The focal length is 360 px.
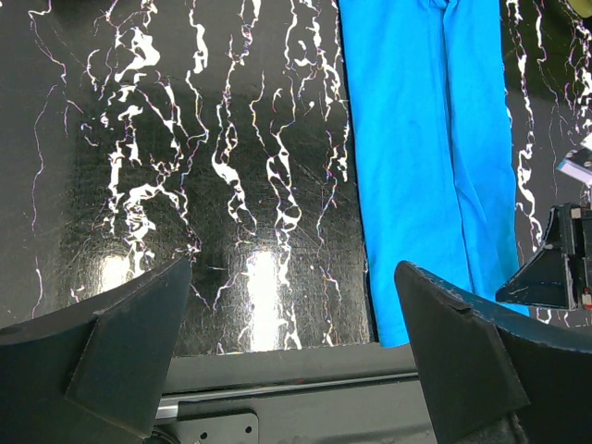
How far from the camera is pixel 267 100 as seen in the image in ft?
1.24

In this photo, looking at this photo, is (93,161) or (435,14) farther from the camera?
(435,14)

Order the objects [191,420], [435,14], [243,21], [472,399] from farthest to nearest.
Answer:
[435,14], [243,21], [191,420], [472,399]

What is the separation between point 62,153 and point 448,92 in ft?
1.40

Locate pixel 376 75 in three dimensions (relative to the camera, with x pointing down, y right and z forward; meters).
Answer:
(-0.172, 0.090, 0.411)

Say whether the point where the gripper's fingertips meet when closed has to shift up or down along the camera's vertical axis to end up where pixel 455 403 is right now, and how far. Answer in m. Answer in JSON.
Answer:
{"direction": "down", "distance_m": 0.029}

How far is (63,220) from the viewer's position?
1.018ft

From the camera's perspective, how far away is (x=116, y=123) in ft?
1.08

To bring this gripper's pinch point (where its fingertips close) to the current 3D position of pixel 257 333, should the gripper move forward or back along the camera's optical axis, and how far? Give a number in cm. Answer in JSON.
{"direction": "forward", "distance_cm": 20.1}

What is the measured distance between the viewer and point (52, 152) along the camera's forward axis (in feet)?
1.03

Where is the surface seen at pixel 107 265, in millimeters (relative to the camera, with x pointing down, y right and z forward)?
(35, -168, 317)

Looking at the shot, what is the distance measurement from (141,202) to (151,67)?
131mm

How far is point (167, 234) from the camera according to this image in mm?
335

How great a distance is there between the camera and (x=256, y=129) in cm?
37.0

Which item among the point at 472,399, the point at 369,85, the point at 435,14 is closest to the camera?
the point at 472,399

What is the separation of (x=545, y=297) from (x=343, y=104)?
0.950ft

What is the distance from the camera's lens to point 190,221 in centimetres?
34.1

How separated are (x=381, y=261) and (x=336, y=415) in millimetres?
165

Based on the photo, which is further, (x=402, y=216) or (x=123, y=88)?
(x=402, y=216)

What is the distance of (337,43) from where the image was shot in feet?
1.34

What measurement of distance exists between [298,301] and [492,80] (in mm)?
374

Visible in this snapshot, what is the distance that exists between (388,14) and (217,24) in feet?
0.67

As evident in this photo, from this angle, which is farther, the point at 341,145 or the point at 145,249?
the point at 341,145

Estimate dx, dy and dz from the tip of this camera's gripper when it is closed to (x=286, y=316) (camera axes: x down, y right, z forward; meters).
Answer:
(0.072, -0.009, 0.210)

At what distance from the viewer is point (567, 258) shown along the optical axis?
337 mm

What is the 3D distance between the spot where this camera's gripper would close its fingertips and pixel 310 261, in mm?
225

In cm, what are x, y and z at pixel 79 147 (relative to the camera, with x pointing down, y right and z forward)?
(-7.0, -19.5, 31.9)
